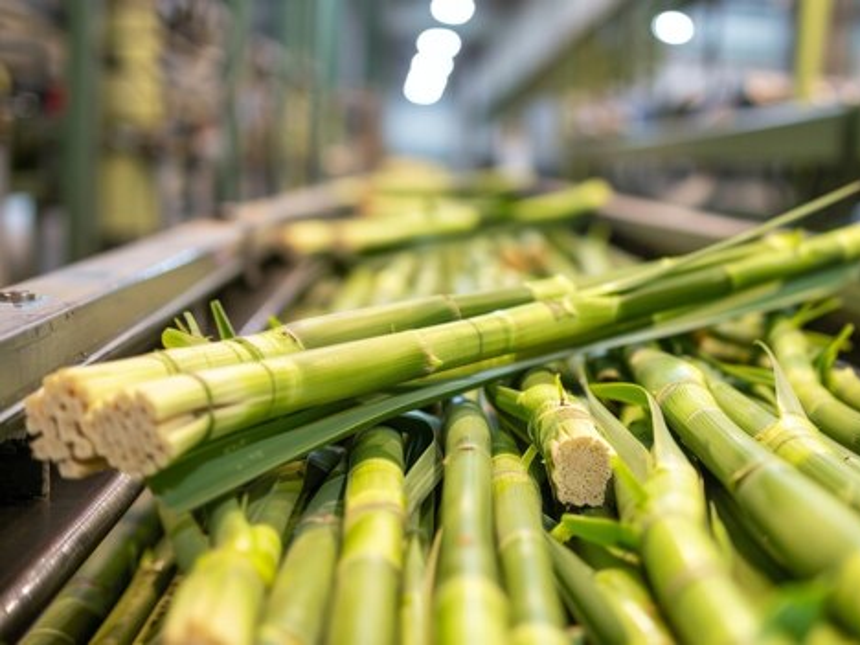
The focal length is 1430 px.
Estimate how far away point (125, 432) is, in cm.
57.8
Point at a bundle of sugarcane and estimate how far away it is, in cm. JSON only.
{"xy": [462, 340], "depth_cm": 72.3}
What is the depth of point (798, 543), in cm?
55.6
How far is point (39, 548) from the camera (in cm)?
66.6
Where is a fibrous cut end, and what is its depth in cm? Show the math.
Pixel: (581, 469)
Endpoints: (581, 436), (581, 504)
Size in pixels = 504 - 436 = 68 px
Physical size ≈ 3.1 cm
Distance from the camera = focal length × physical size / size in pixels = 1430 × 3.1 / 68 = 65.2 cm
